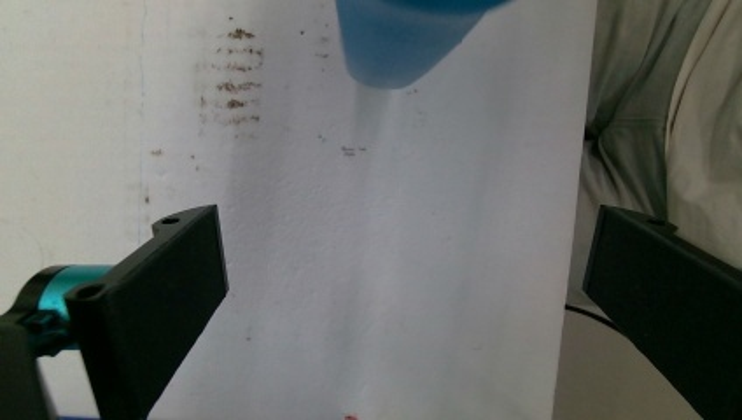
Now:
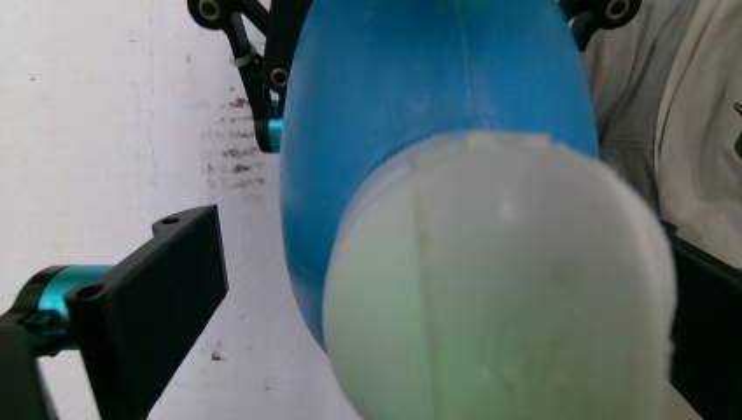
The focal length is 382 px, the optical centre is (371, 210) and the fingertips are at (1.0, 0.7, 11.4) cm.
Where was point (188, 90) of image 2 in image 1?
[184, 15]
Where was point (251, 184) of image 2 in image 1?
[245, 121]
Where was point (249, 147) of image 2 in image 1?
[245, 82]
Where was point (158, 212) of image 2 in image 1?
[144, 145]
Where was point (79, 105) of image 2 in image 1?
[66, 23]
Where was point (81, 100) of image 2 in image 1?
[68, 17]
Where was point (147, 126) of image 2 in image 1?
[138, 51]
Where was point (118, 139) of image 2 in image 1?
[106, 61]
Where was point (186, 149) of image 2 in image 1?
[177, 79]
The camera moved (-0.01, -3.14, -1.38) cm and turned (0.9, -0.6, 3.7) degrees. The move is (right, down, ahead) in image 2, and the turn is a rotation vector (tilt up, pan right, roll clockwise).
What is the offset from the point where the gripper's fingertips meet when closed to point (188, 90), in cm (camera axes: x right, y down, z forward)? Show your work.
Match in image 1: (184, 15)
Lens distortion: small
With the camera's turn undone = (184, 15) rotated by (-0.9, 0.6, -3.7) degrees = (179, 36)
Disparity in y = 36 - 90 = -54 px
Pixels from centre = 36 - 210 = -174 px
Depth = (focal length × move down - pixels from centre × move ahead) / disparity = (382 × (-3.14) - (-174) × (-1.38)) / (-54) = (-1199.48 - 240.12) / (-54) = -1439.6 / (-54) = 26.7 cm
Right of the camera ≈ -12.9 cm
Down from the camera ≈ -8.5 cm
From the fingertips = (right, down, depth) - fingertips = (-12.9, -8.5, 26.7) - (1.0, 0.7, 11.4) = (-13.9, -9.2, 15.3) cm
Between the fingers? no
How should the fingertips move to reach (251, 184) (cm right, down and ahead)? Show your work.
Match in image 1: (245, 121)
Lens distortion: small
With the camera's turn undone = (245, 121) rotated by (-0.9, 0.6, -3.7) degrees = (245, 136)
Disparity in y = 136 - 184 = -48 px
Pixels from centre = 136 - 210 = -74 px
Depth = (focal length × move down - pixels from centre × move ahead) / disparity = (382 × (-3.14) - (-74) × (-1.38)) / (-48) = (-1199.48 - 102.12) / (-48) = -1301.6 / (-48) = 27.1 cm
Right of the camera = (x - centre x) × depth / focal length = (251 - 371) × 27.1 / 382 = -8.5 cm
Down from the camera = (y - centre y) × depth / focal length = (184 - 210) × 27.1 / 382 = -1.8 cm
From the fingertips = (right, down, depth) - fingertips = (-8.5, -1.8, 27.1) - (1.0, 0.7, 11.4) = (-9.5, -2.5, 15.7) cm
Between the fingers? no
